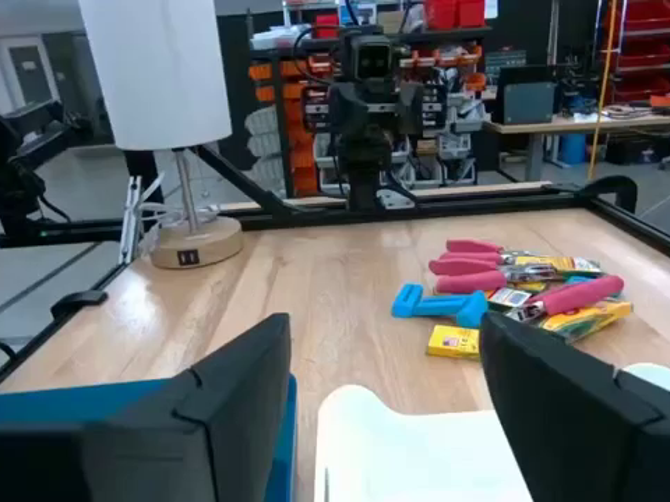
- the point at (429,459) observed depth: 25.9 centimetres
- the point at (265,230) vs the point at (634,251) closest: The point at (634,251)
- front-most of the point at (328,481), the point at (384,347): The point at (328,481)
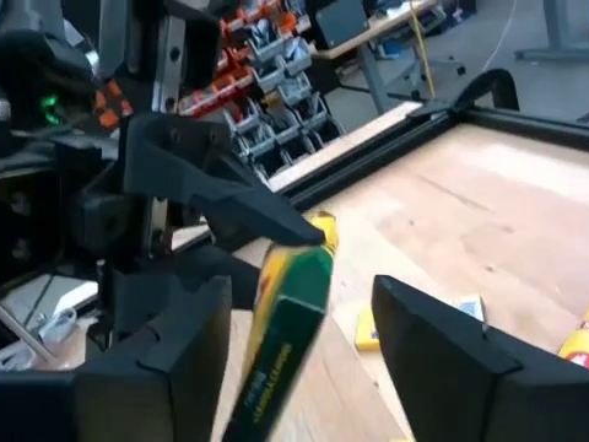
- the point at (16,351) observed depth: 45.7 centimetres
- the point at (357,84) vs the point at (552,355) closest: The point at (552,355)
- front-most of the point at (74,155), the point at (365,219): The point at (74,155)
